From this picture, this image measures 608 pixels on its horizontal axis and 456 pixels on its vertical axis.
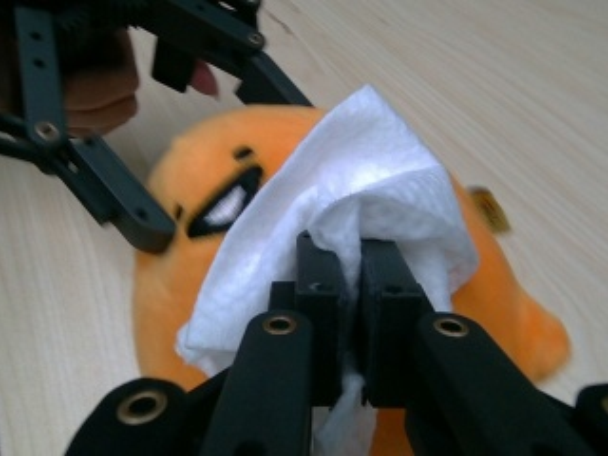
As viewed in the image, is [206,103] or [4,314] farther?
[206,103]

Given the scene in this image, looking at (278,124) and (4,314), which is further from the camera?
(4,314)

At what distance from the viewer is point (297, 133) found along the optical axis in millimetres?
119

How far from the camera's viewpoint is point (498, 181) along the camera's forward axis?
25.4 centimetres

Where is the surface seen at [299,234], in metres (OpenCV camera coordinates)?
(-0.001, 0.001, 0.091)

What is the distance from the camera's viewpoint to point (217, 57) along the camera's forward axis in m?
0.169

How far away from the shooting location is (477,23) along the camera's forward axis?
36.5 cm

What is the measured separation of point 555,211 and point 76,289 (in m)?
0.268

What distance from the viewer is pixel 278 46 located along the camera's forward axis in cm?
34.3

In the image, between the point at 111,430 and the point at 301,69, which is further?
the point at 301,69

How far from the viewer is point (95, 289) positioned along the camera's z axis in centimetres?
21.0

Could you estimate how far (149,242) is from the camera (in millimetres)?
127

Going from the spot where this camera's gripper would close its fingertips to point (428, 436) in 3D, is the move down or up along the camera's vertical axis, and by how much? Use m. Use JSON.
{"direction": "down", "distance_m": 0.027}

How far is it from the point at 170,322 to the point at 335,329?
1.86 inches

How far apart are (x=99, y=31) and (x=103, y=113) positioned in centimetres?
3.5

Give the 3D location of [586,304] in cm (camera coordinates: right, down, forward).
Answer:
(14.0, 3.8, 20.5)

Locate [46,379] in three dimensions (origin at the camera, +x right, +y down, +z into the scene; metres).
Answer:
(-0.116, 0.068, 0.184)

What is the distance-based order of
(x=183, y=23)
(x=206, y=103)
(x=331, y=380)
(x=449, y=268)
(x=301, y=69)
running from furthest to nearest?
1. (x=301, y=69)
2. (x=206, y=103)
3. (x=183, y=23)
4. (x=449, y=268)
5. (x=331, y=380)

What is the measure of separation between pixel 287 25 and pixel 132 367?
0.307 metres

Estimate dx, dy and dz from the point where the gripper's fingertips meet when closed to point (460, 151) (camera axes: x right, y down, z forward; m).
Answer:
(0.095, -0.057, 0.157)

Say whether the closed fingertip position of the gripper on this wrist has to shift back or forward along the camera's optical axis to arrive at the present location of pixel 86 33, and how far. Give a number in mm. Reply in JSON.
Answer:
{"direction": "forward", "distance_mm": 43}

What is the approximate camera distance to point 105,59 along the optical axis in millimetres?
173

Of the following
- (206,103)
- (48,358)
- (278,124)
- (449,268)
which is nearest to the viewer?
(449,268)

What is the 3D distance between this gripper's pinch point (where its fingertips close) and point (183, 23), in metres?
0.114

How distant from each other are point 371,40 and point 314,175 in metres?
0.300

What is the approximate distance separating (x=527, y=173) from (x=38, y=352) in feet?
0.941

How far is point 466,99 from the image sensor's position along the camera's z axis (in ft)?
0.986
